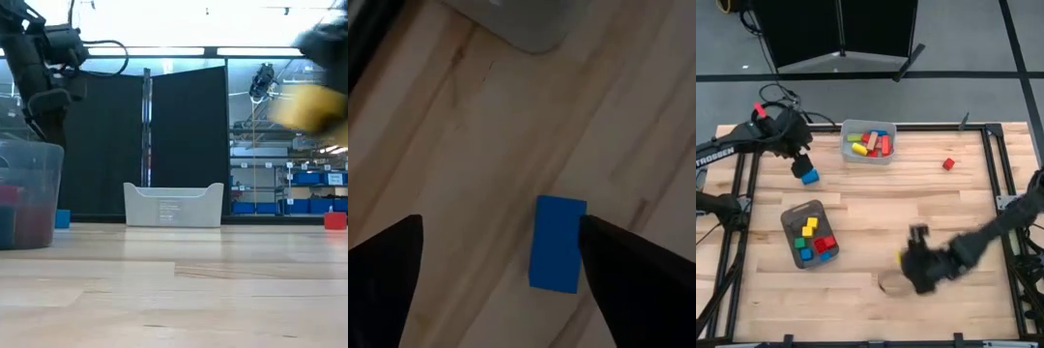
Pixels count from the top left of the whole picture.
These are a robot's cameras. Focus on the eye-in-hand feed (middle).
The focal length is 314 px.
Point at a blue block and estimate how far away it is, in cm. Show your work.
Location: (558, 242)
Edges: (552, 291), (560, 198)
Apparent size = √((560 − 552)² + (291 − 198)²) = 93 px
Real size ≈ 6.2 cm
Distance from the camera = focal length × real size ÷ apparent size = 314 × 6.2 ÷ 93 = 20.9 cm
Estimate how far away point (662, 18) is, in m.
0.232
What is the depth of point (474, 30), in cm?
25.1
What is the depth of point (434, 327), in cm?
23.8
